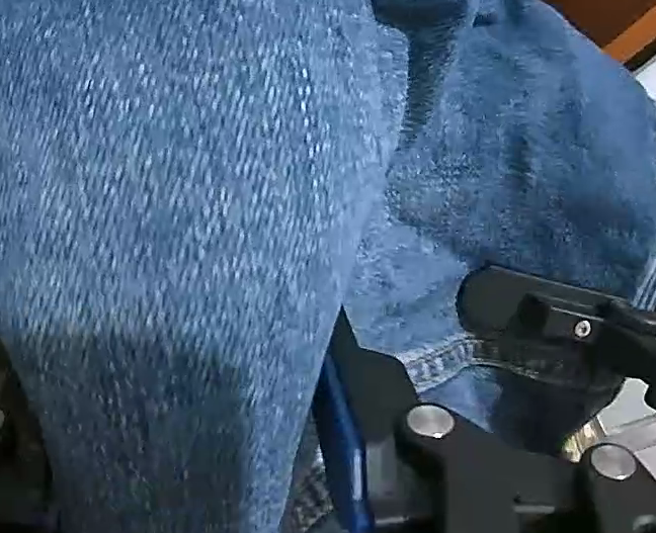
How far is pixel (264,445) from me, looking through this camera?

Close to 0.084 m.

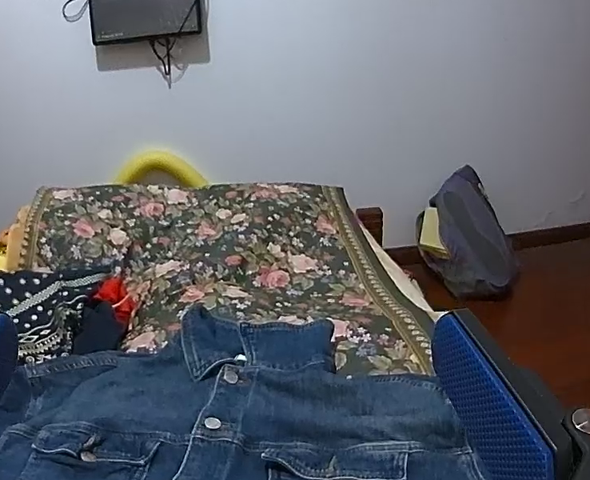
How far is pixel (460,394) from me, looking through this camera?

Close to 0.106 m.

